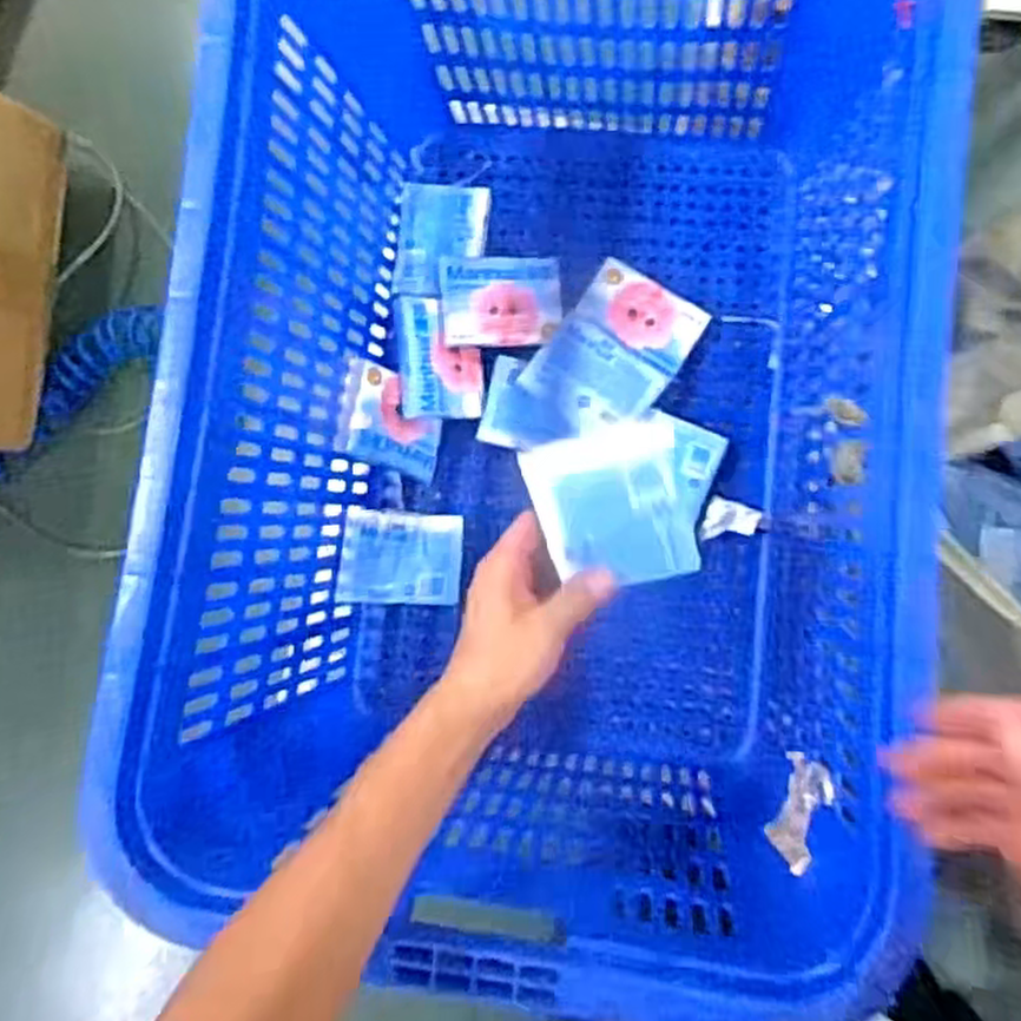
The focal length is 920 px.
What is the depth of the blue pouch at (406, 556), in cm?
88.3
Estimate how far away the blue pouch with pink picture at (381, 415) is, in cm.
87.0
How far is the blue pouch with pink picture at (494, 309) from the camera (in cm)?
89.7
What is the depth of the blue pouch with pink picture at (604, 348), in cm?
89.0
